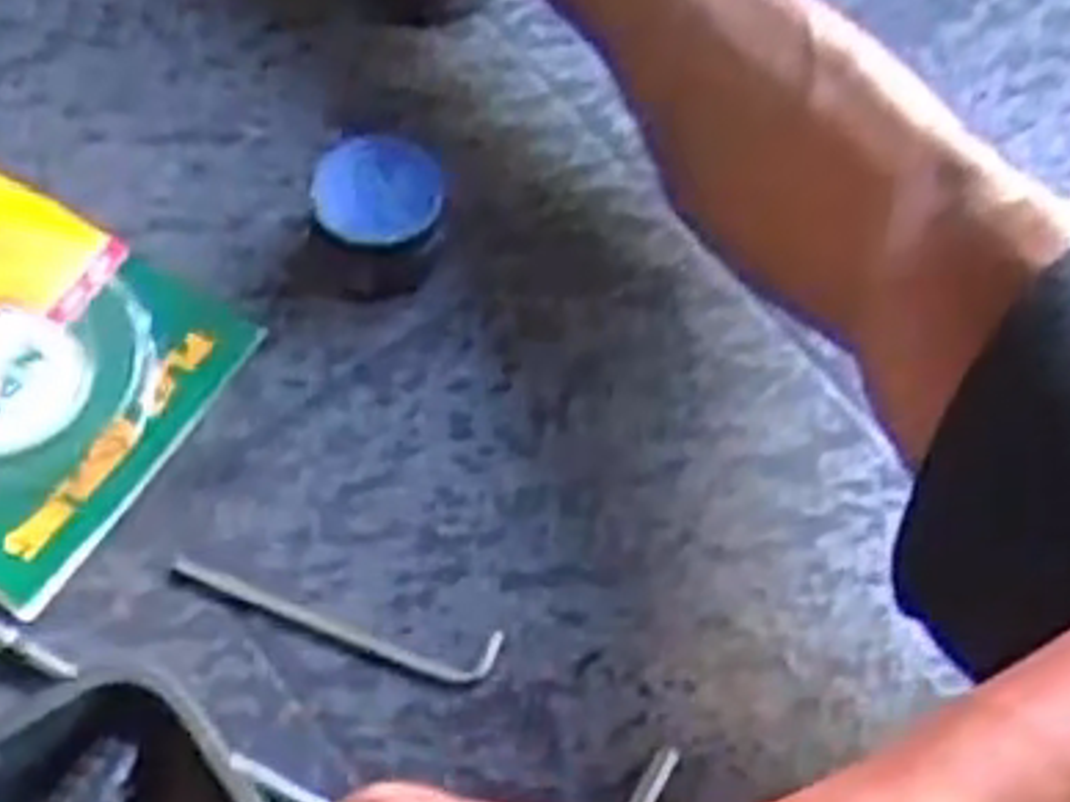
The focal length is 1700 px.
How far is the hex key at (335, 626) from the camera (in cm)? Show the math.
Edge pixels: (170, 574), (501, 651)
True size: about 15.1 cm
Size in pixels = sqrt((501 - 170)^2 + (651 - 574)^2) = 340 px
Depth = focal length * true size / size in pixels = 1700 * 15.1 / 340 = 75.5 cm
